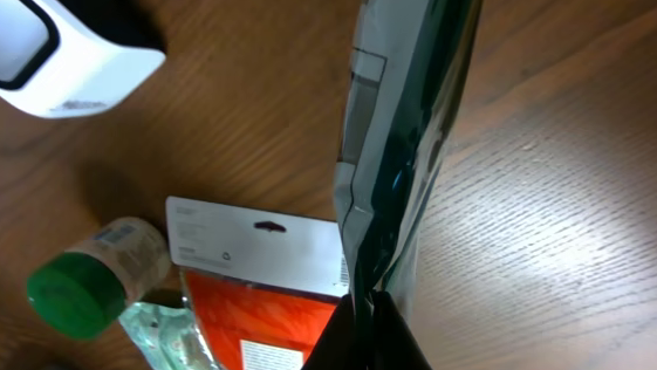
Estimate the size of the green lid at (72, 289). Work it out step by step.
Actual size ≈ 6.2 cm
Endpoints: (47, 265), (107, 324)
Apparent size = √((107 - 47)² + (324 - 265)²) = 84 px
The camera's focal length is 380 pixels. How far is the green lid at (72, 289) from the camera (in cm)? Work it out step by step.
Distance from the camera = focal length · actual size / apparent size = 380 · 6.2 / 84 = 28.0 cm
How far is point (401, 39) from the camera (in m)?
0.088
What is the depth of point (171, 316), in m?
0.366
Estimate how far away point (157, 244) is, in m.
0.335
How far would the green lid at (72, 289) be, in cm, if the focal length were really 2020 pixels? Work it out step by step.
Distance from the camera = focal length · actual size / apparent size = 2020 · 6.2 / 84 = 149.1 cm
